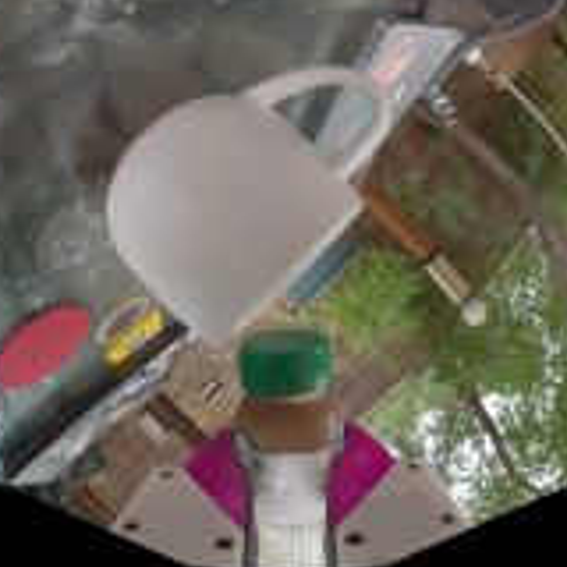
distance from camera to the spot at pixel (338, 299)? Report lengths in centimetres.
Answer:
303.2
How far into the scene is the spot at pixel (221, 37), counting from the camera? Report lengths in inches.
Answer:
5.6
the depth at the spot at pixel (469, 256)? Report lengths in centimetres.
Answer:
271.0
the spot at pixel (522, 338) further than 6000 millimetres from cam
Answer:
No
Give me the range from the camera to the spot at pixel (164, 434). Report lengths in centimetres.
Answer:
372.3
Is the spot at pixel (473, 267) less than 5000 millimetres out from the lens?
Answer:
Yes
